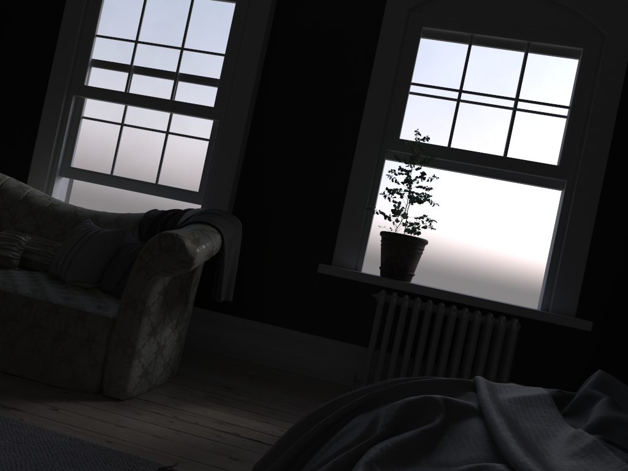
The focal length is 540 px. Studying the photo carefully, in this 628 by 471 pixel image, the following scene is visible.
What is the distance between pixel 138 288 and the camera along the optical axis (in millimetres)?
2903

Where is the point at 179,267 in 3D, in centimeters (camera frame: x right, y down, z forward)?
(-71, 11, 287)

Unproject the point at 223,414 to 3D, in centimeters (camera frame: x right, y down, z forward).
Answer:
(-51, 94, 304)

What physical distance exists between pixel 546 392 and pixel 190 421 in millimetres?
1885

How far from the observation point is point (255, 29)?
14.7 ft

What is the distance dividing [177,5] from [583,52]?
3.30 meters

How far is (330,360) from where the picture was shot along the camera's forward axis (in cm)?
438

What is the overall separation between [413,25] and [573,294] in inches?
94.3

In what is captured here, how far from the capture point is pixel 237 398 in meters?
3.38

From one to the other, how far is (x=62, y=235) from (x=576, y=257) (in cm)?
381

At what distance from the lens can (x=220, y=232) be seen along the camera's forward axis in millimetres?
3192

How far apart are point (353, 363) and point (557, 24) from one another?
305 centimetres

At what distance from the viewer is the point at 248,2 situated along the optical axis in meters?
4.53

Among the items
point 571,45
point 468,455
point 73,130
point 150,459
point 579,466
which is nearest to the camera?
point 579,466

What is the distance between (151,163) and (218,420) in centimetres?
257

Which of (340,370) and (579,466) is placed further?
(340,370)

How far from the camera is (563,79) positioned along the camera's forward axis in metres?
4.12

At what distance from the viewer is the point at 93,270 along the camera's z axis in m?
3.59

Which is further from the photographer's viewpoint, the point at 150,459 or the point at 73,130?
the point at 73,130

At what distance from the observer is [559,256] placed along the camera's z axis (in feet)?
13.3

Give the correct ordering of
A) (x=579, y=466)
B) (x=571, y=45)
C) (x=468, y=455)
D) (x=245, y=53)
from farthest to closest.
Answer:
(x=245, y=53) > (x=571, y=45) > (x=468, y=455) > (x=579, y=466)

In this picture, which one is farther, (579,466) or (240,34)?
(240,34)

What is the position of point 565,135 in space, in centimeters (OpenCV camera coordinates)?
(189, -84, 409)
